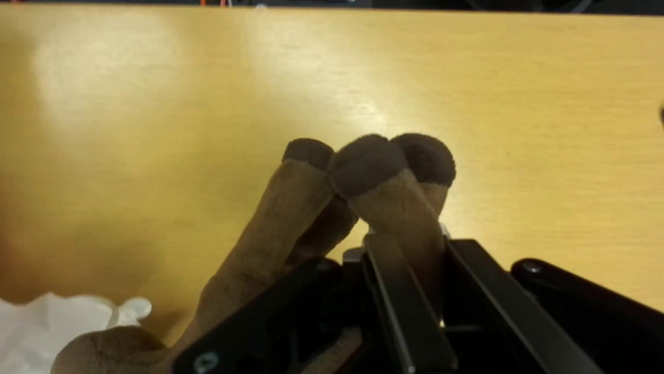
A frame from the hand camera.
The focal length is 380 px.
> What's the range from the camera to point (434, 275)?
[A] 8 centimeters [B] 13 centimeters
[B]
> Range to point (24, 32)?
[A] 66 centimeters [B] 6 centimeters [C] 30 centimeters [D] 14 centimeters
[C]
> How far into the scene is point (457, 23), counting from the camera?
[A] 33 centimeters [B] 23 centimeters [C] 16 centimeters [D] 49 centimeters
[A]
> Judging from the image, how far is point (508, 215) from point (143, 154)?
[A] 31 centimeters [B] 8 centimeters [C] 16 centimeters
[A]
